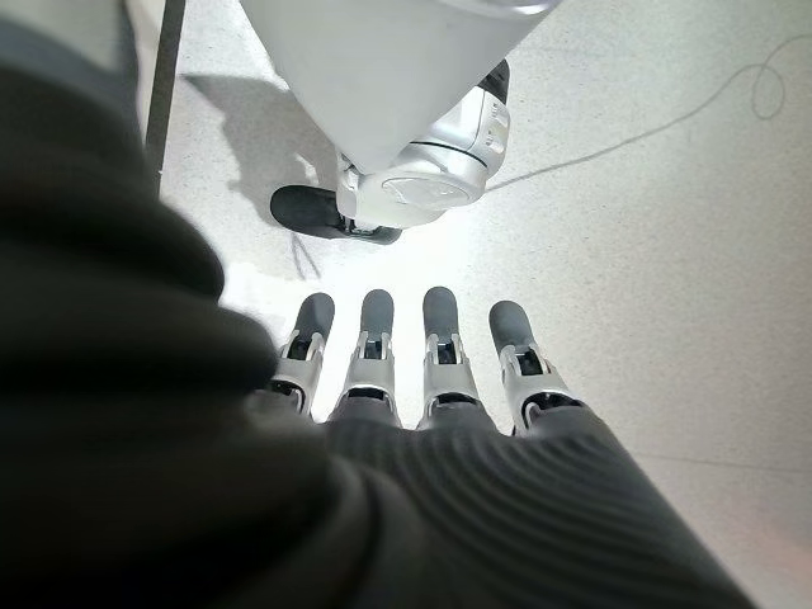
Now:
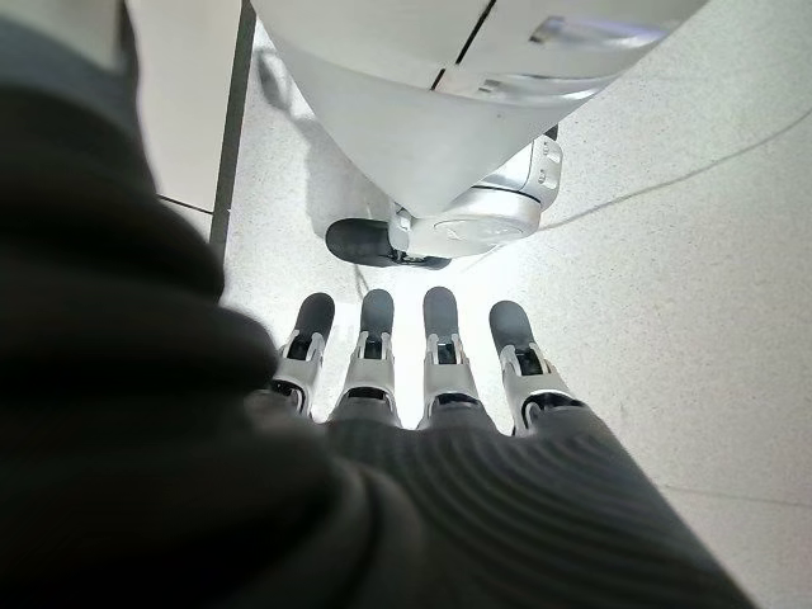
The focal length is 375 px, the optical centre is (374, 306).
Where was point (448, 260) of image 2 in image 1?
[398, 232]
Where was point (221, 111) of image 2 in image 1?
[149, 56]
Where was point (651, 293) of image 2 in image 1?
[583, 269]
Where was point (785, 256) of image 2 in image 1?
[702, 237]
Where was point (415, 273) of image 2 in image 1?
[365, 247]
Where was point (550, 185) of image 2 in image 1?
[496, 149]
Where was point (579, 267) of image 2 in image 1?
[520, 243]
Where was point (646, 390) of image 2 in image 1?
[577, 360]
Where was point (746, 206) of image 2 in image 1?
[669, 189]
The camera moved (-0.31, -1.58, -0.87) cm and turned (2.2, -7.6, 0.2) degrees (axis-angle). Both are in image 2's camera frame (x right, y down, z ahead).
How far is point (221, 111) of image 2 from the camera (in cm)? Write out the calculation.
Same point in image 1: (149, 56)
Lens distortion: small
Corrected for the turn = (149, 56) rotated by (-2.2, 7.6, -0.2) degrees = (215, 92)
Disparity in y = 92 - 111 = -19 px
Pixels from centre = 92 - 306 = -214 px
Depth = (focal length * move down - pixels from centre * move ahead) / disparity = (375 * (-1.58) - (-214) * (-0.87)) / (-19) = (-592.5 - 186.18) / (-19) = -778.68 / (-19) = 41.0 cm
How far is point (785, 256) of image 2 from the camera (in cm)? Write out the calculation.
Same point in image 1: (702, 237)
Lens distortion: too large to triangulate
Estimated depth: about 48.7 cm
